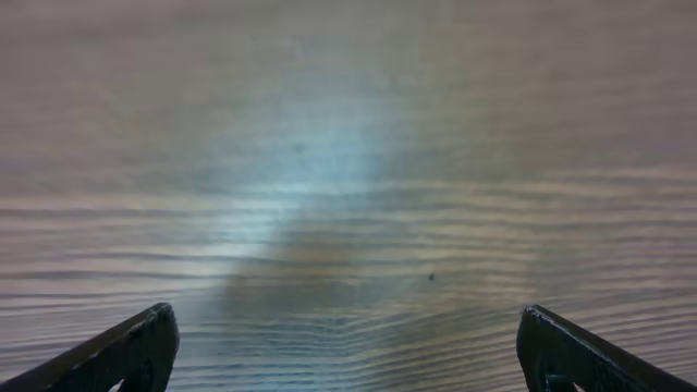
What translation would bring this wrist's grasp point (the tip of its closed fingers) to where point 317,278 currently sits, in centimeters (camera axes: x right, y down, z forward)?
(-1.5, 1.1, 10.0)

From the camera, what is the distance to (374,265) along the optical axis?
19.8 cm

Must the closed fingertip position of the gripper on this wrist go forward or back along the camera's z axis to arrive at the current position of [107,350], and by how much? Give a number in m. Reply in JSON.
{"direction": "back", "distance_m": 0.026}

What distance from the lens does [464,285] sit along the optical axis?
0.20 m

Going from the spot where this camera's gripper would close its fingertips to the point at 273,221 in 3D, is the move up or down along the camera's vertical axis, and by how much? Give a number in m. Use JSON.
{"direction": "up", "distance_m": 0.020}

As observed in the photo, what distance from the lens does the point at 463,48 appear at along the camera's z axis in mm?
219

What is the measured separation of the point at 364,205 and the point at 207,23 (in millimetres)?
141

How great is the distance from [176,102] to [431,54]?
6.04 inches

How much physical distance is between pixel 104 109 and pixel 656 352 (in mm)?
348

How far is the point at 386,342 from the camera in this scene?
194 mm

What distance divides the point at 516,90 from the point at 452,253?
10.9 cm

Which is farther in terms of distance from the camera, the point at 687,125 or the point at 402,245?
the point at 687,125

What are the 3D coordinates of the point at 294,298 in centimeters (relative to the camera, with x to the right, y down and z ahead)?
(-2.8, 5.7, 19.2)

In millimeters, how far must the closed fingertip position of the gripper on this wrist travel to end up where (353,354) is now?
110

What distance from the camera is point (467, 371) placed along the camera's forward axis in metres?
0.20

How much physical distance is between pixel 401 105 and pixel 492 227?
0.09 m

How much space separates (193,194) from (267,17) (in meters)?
0.11

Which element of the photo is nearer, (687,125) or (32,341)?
(32,341)

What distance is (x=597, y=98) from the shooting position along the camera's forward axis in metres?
0.22

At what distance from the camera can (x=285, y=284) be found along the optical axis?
19.2 cm

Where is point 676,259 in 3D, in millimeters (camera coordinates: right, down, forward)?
(204, 40, 216)

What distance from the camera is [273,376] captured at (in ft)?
0.61

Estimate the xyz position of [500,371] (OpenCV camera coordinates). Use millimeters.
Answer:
(87, 100, 197)

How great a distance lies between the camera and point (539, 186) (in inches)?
8.38

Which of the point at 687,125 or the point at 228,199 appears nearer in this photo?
the point at 228,199
